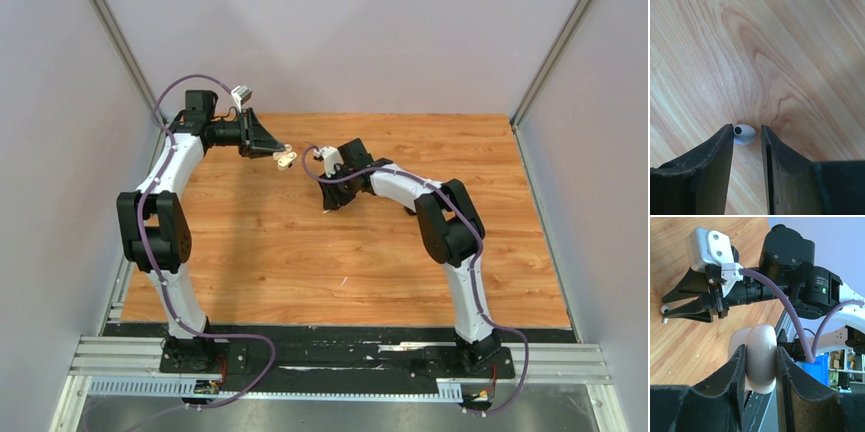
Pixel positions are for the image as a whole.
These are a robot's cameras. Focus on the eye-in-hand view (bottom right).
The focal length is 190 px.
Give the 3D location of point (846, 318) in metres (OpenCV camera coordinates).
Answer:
(0.163, -0.012, 0.349)

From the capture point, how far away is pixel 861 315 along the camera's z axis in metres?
0.350

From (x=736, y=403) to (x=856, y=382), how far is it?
485.0cm

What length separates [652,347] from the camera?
319 millimetres

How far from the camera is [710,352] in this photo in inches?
17.30

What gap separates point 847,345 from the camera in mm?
496

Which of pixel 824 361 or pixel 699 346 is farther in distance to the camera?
pixel 824 361

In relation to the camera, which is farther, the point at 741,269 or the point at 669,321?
the point at 669,321

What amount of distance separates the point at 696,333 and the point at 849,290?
1.011 ft

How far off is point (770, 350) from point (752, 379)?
2.4 cm

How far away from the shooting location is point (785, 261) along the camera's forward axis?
23.4cm

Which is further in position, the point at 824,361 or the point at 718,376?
the point at 824,361

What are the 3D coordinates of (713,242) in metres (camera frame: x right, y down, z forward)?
(-0.048, -0.088, 0.209)

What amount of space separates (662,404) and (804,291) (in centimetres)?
29.7

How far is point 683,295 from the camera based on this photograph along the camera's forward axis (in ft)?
1.043

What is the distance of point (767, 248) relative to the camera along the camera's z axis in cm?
23.3

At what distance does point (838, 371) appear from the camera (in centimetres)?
418.8
